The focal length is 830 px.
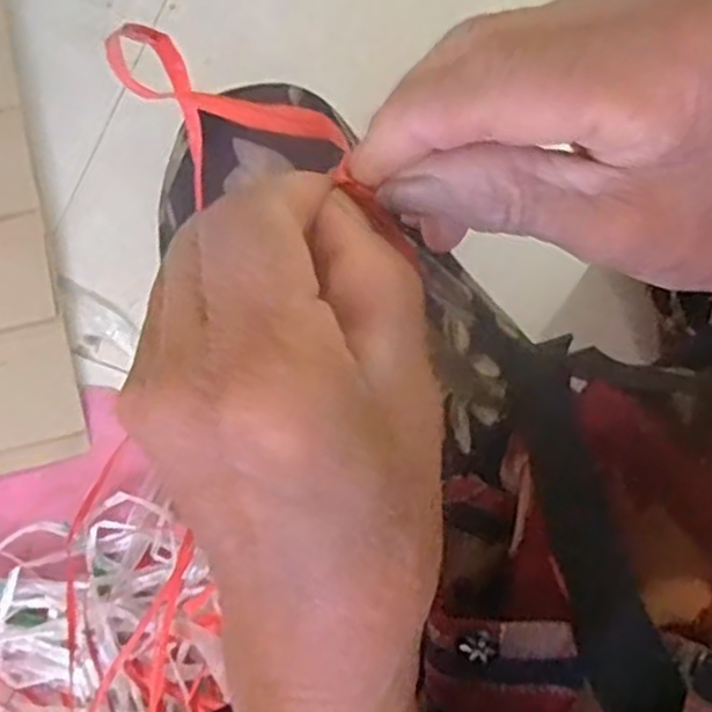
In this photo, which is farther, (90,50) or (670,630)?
(90,50)

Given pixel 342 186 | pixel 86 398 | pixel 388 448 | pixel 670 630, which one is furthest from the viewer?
pixel 86 398

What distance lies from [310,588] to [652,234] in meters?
0.110

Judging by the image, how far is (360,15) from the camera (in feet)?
3.012

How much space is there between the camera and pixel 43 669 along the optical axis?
69.7cm

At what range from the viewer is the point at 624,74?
0.163 meters

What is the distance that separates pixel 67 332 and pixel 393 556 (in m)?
0.693

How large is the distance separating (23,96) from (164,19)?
7.03 inches

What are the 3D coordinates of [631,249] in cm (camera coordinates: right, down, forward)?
(6.4, -2.5, 19.4)

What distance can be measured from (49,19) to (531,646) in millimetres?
838

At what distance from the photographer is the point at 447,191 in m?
0.196

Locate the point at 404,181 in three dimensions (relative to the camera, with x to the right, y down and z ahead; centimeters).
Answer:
(1.2, -4.2, 19.7)

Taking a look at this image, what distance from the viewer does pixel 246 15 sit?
908mm

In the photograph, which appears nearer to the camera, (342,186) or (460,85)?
(460,85)

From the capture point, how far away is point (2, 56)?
2.773 feet

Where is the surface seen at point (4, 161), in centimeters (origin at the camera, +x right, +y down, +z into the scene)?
(-35.6, -19.7, 81.3)

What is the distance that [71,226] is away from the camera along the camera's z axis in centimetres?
81.8

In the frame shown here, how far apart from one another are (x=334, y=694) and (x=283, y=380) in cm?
8.4

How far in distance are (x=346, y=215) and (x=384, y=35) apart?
0.799m

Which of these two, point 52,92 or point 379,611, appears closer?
point 379,611

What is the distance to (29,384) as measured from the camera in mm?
785

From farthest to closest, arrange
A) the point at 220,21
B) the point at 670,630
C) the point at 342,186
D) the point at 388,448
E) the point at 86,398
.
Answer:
the point at 220,21, the point at 86,398, the point at 670,630, the point at 342,186, the point at 388,448

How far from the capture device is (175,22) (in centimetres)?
89.4
